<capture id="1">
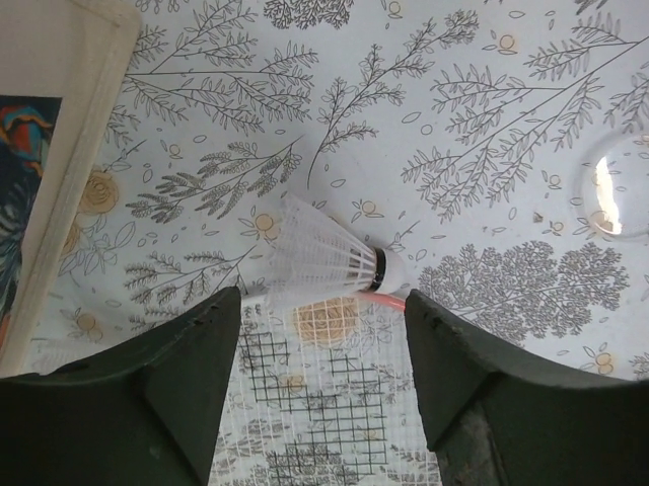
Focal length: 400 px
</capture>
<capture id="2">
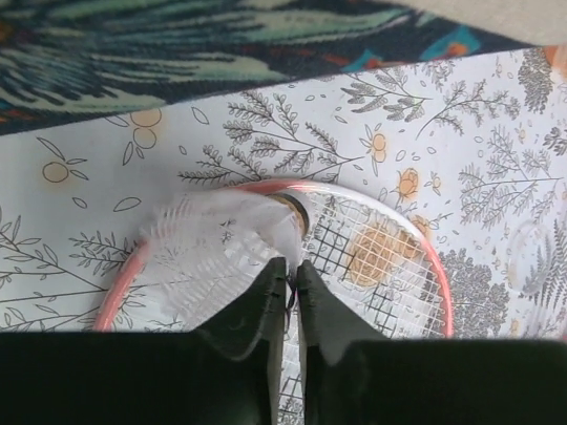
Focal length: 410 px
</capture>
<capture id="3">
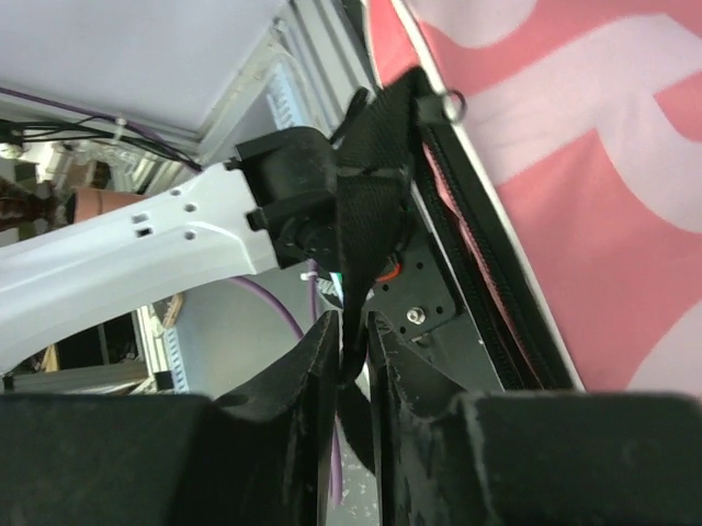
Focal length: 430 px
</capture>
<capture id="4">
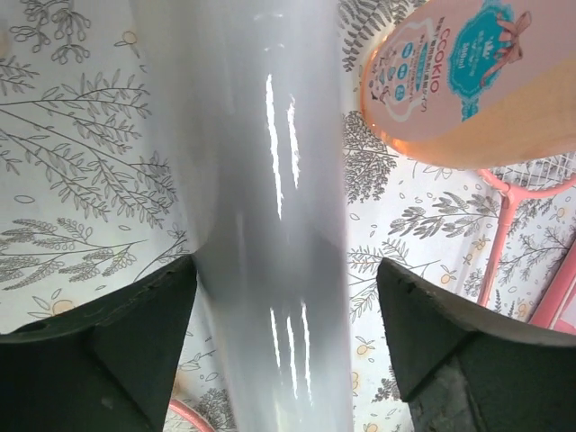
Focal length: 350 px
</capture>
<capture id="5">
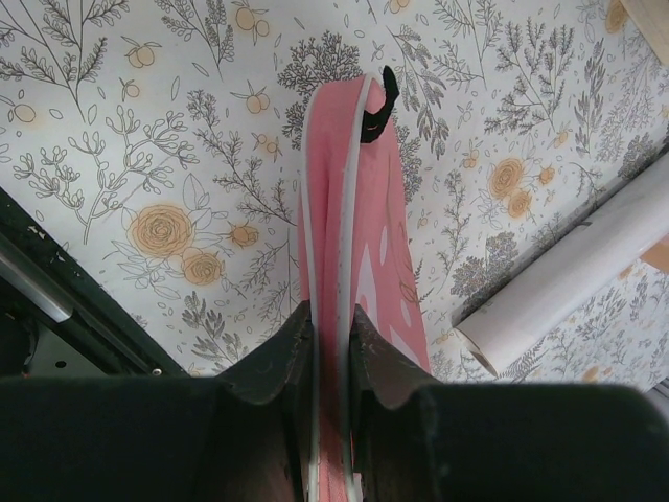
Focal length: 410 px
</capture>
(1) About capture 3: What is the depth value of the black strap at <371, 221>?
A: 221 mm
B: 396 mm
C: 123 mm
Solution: C: 123 mm
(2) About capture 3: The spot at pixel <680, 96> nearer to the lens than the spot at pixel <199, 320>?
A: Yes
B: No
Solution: A: Yes
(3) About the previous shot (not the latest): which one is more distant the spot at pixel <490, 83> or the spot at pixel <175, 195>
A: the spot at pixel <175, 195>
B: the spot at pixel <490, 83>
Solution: A: the spot at pixel <175, 195>
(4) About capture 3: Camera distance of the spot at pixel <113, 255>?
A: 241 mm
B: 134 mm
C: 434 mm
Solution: A: 241 mm
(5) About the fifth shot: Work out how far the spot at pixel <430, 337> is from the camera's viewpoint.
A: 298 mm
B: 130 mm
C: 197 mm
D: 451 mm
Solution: D: 451 mm
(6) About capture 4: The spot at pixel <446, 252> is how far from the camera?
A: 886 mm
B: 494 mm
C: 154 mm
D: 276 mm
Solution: D: 276 mm
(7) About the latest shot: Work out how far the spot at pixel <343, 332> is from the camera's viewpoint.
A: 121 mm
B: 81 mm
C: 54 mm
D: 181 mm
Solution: A: 121 mm
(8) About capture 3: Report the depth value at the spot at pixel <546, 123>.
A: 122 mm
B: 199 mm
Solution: A: 122 mm
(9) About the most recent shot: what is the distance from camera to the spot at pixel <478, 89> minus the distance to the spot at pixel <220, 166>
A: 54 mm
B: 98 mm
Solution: A: 54 mm
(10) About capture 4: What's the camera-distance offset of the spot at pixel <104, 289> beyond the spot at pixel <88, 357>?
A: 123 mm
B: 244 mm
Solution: A: 123 mm
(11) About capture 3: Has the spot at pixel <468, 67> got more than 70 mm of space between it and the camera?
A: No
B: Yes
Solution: B: Yes
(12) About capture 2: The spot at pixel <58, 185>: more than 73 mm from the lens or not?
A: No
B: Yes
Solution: B: Yes
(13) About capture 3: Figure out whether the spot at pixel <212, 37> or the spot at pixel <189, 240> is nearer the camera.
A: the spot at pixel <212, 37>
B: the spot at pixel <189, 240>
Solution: B: the spot at pixel <189, 240>
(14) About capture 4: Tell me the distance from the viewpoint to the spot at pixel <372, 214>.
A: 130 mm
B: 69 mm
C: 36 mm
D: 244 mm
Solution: D: 244 mm
